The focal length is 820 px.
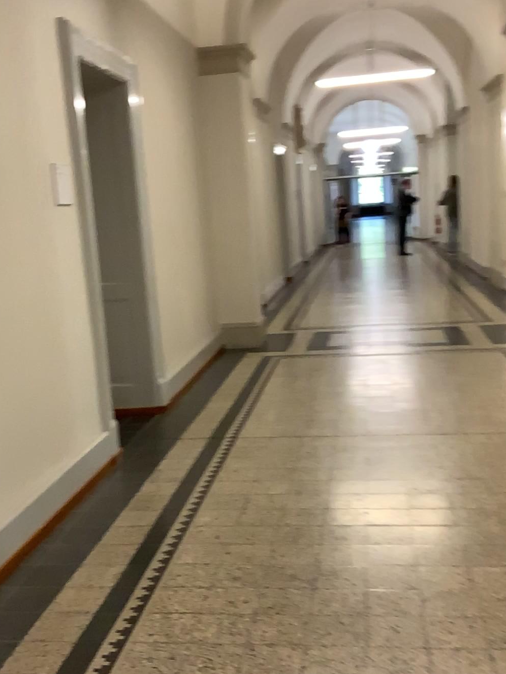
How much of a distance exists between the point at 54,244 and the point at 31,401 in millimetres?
864

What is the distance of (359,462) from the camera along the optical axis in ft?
14.9

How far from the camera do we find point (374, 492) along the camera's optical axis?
406 cm

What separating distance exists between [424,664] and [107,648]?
3.45 ft

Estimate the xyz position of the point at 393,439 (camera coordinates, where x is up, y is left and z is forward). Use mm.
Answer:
(-614, -844, 4896)

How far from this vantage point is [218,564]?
3.36m

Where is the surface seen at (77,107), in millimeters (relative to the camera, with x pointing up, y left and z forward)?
(1299, 995, 4635)

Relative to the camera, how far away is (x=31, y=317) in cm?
388

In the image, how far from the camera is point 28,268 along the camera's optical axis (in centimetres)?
387

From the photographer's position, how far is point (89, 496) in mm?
4310

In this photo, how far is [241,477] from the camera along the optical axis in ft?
14.4

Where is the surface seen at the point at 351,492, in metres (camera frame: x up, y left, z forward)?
(-0.78, -0.49, 4.08)

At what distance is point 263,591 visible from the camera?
122 inches

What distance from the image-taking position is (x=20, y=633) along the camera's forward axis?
9.58ft
